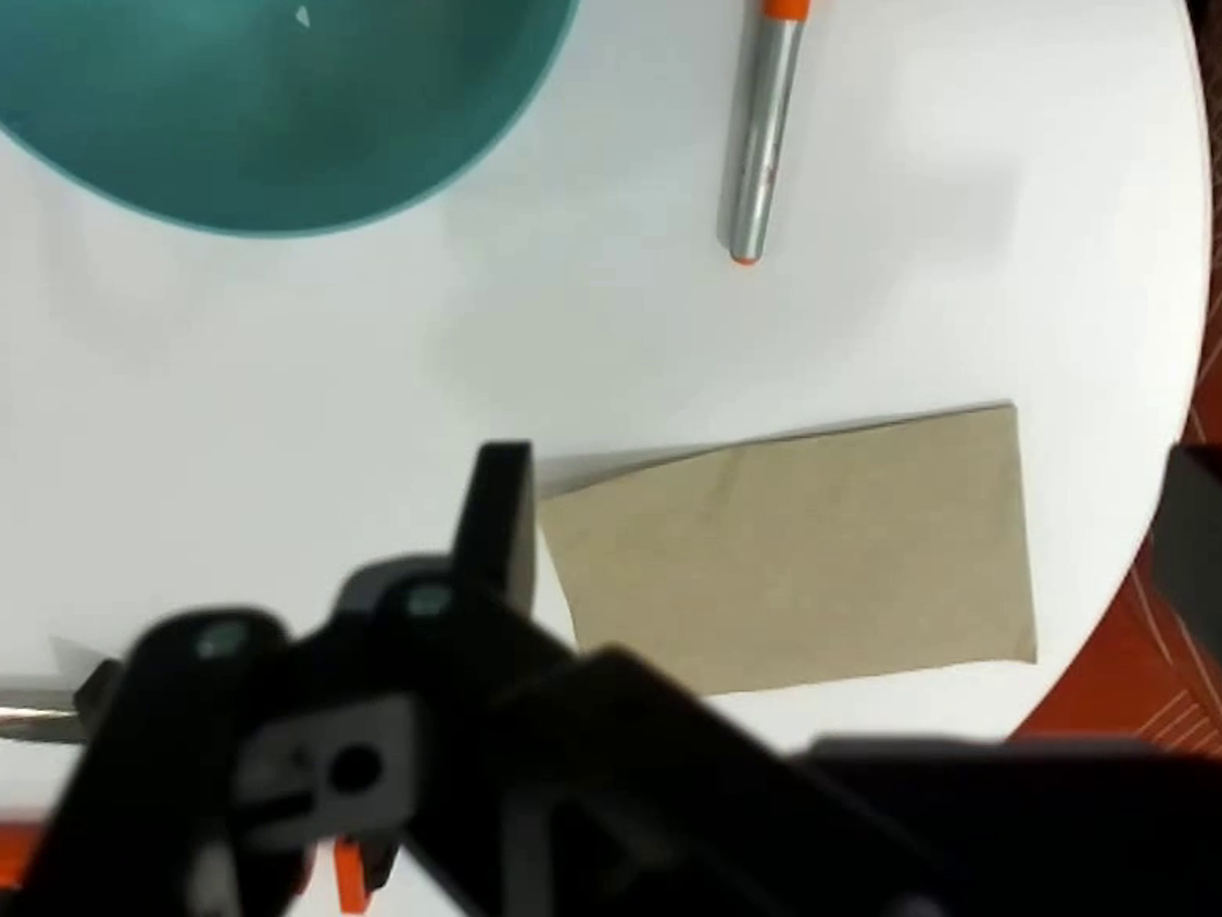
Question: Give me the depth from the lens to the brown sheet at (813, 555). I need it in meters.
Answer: I'd estimate 0.419 m.

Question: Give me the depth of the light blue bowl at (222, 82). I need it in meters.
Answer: I'd estimate 0.323 m.

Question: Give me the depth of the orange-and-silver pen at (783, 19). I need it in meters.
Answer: I'd estimate 0.327 m.

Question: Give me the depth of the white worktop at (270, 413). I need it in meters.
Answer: I'd estimate 0.400 m.

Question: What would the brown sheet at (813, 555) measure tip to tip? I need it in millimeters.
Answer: I'd say 169 mm.

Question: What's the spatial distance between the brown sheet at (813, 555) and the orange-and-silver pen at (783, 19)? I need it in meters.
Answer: Best guess: 0.193 m.

